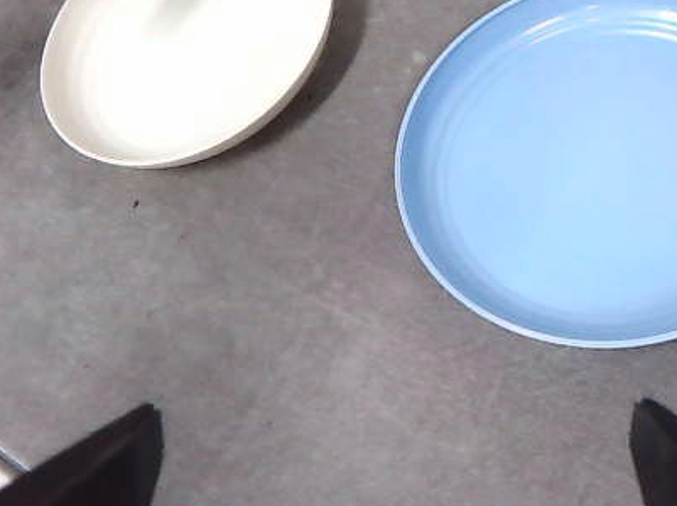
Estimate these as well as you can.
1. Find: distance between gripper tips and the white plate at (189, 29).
about 17.0 inches
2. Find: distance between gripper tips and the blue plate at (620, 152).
about 11.1 inches
